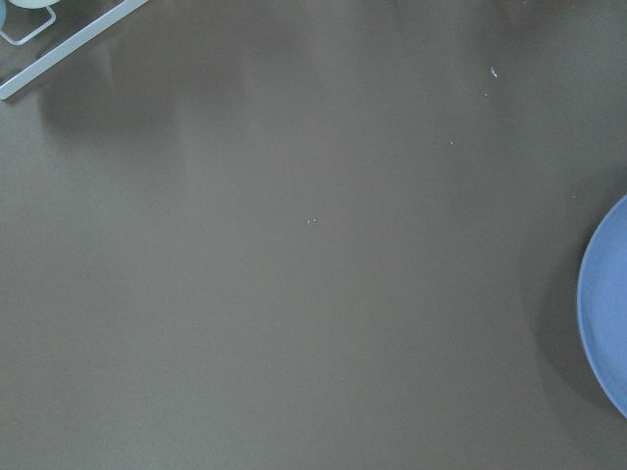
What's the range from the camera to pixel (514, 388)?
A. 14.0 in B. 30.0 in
A

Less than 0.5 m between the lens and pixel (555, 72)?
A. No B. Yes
B

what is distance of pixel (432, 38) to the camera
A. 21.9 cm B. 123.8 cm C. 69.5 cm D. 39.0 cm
D

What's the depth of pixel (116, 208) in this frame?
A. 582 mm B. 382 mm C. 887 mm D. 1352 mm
B

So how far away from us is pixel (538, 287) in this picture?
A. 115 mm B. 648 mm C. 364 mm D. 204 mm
C

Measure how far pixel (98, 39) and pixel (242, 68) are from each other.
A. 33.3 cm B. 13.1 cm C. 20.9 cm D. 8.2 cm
B

